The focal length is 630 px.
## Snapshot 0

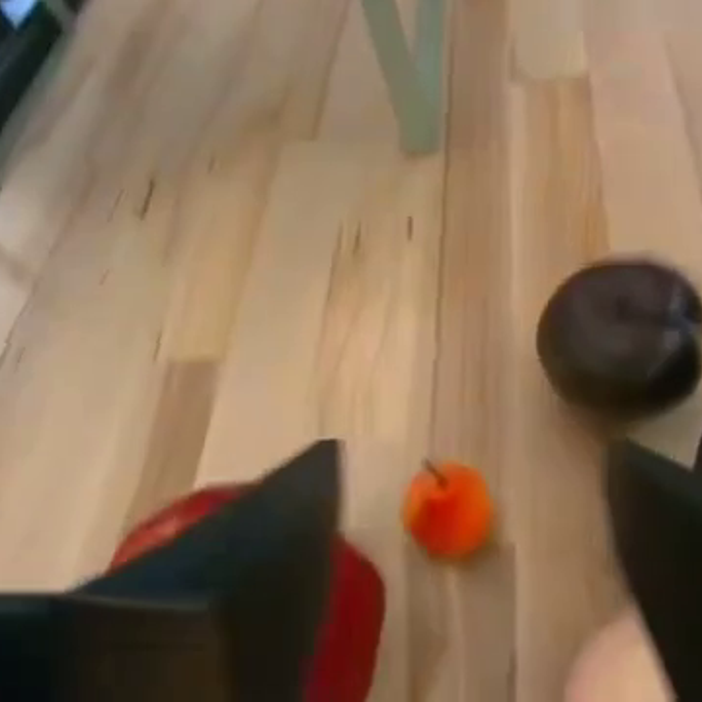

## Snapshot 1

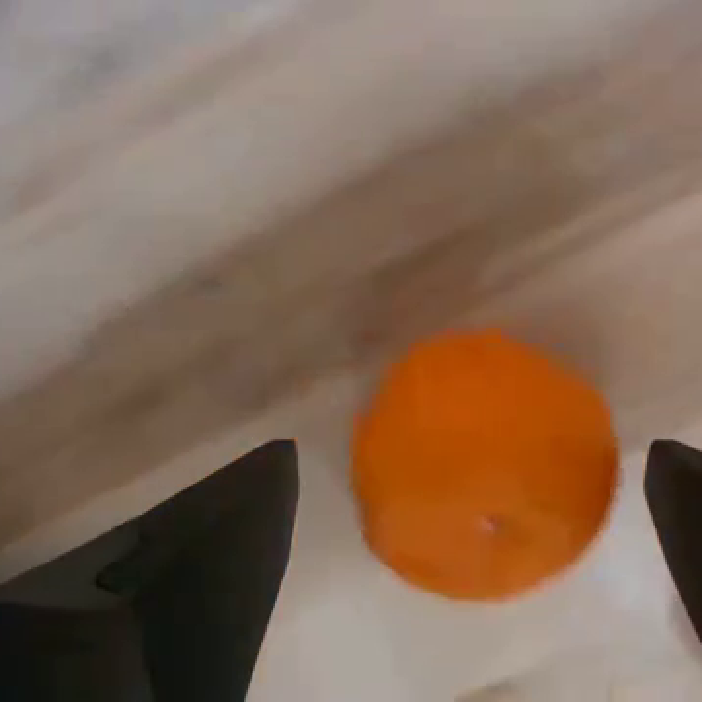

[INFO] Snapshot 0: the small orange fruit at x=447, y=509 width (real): 3.1 centimetres
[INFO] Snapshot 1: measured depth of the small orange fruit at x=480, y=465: 9.0 centimetres
